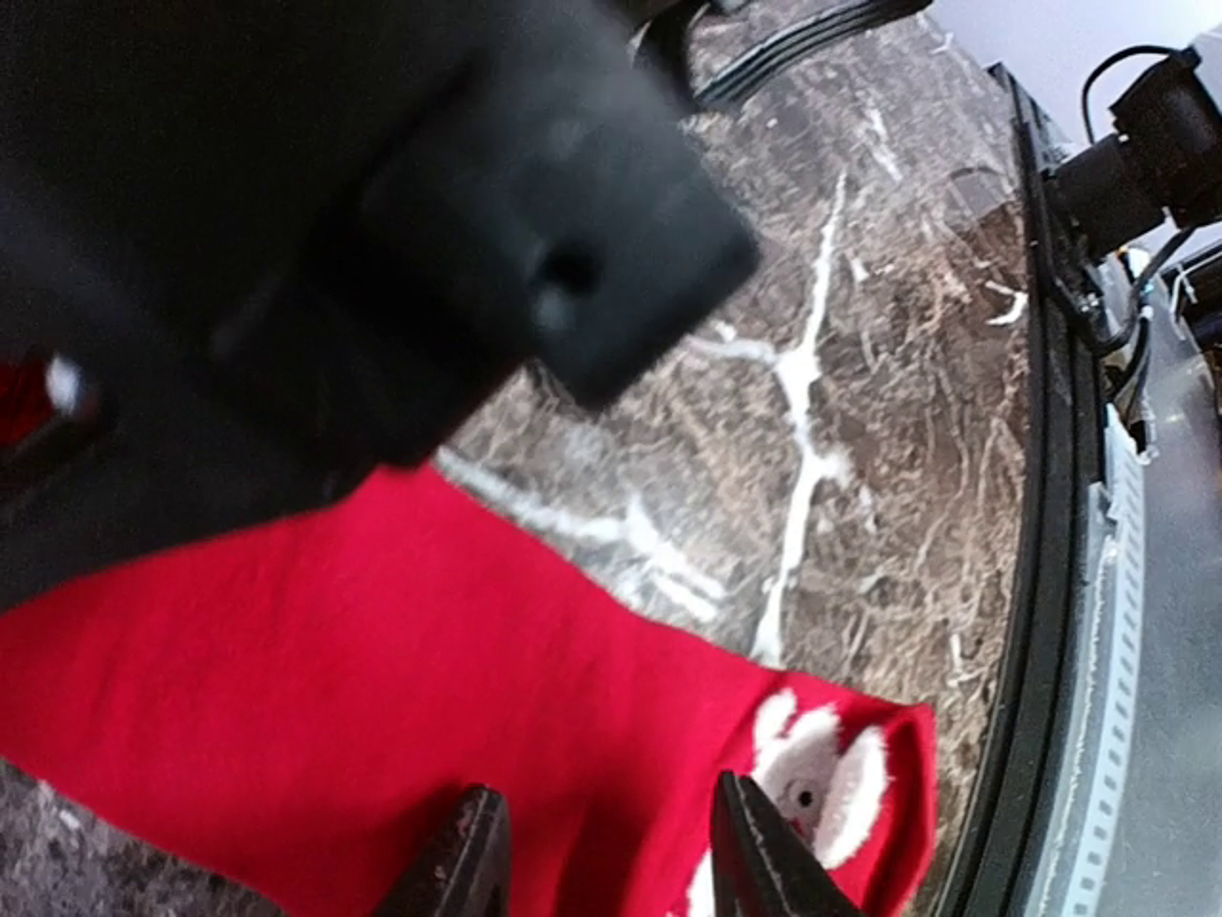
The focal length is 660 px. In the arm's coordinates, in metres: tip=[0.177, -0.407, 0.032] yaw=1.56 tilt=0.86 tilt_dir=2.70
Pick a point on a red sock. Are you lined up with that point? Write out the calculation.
Red sock: pixel (277, 698)
Spot straight below the gripper: (561, 787)
Gap right in the picture ≈ -0.049 m
Gap up in the picture ≈ 0.014 m
Picture right, in the arm's axes = (cos(yaw), sin(yaw)) = (cos(1.56), sin(1.56)) = (0.011, 1.000)
Picture up, in the arm's axes = (-sin(yaw), cos(yaw)) = (-1.000, 0.011)
Move = gap right × picture right + gap up × picture up = -0.049 × (0.011, 1.000) + 0.014 × (-1.000, 0.011) = (-0.015, -0.049) m
Goal = tip + move = (0.177, -0.407) + (-0.015, -0.049) = (0.162, -0.456) m
Length of the move = √((-0.015)² + (-0.049)²) = 0.051 m
Lined up (within 0.02 m)? 0.051 ≥ 0.02, so no
